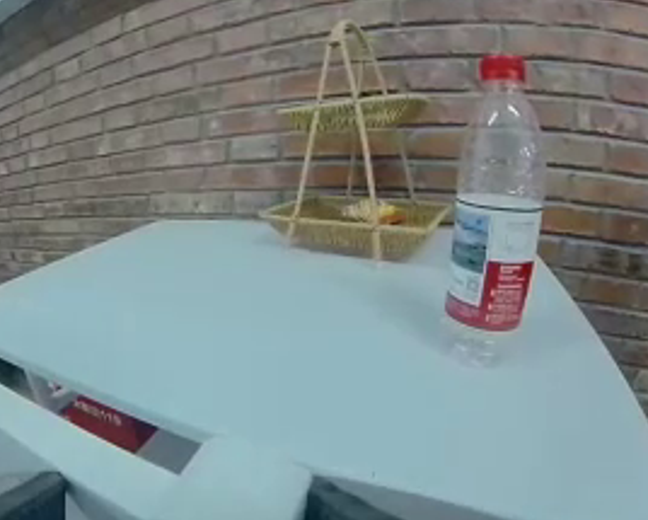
**Question:** Is the surface at x=153, y=356 out past 60 cm from the camera? True or false?
**Answer:** false

**Question:** I want to know how far the surface at x=317, y=22 is from the camera. [centimetres] Leave out the unit.
**Answer:** 66.6

**Question:** Does the surface at x=322, y=397 sit beyond the 12 cm mark from the camera? True or false?
**Answer:** true

**Question:** Camera distance of the surface at x=100, y=310? [centimetres] Leave out the unit.
**Answer:** 37.2

**Question:** Less than 10 cm from the camera: is that where the surface at x=124, y=342 is? True or false?
**Answer:** false

**Question:** Camera-to-surface at x=243, y=13 range? [centimetres] Leave out the unit.
**Answer:** 68.4

**Question:** How far back from the lens is the surface at x=114, y=378? [centimetres] Leave out the unit.
**Answer:** 25.6

**Question:** What is the direct line distance between the surface at x=243, y=13 and the surface at x=317, y=22? [centimetres] Leave out the unit.
**Answer:** 15.7

